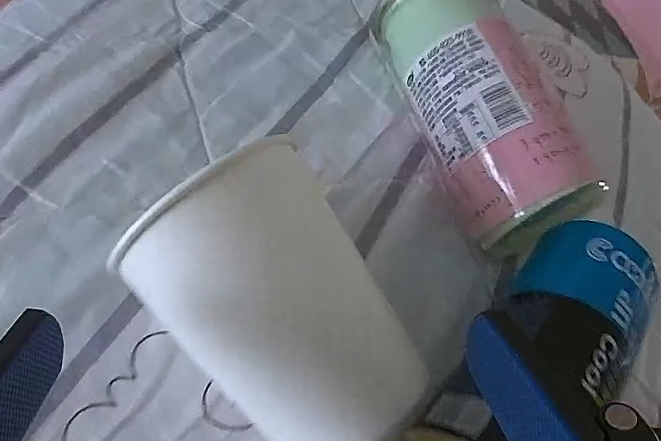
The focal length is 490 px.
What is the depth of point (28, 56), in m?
0.225
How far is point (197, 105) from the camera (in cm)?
22.5
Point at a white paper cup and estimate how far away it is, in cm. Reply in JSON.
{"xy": [243, 260], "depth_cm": 12.6}
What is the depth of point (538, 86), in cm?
18.0
